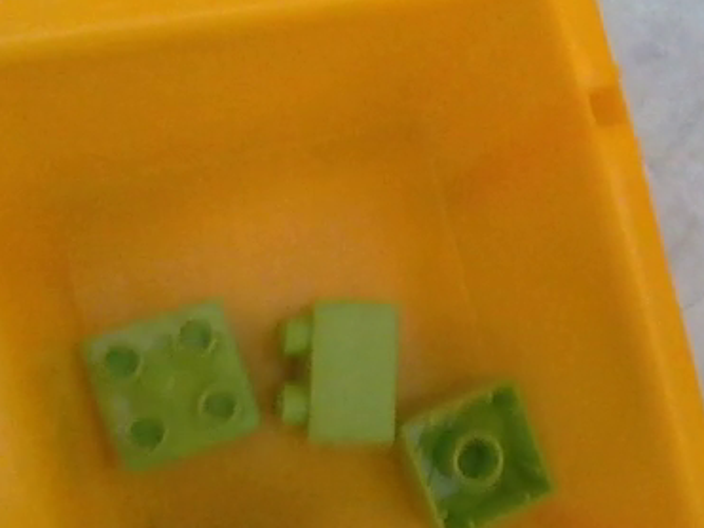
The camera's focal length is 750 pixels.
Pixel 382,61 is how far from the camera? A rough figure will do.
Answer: Looks like 6 in.
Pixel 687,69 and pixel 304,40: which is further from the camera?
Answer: Looks like pixel 687,69.
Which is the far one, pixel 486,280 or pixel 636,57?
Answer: Farther: pixel 636,57
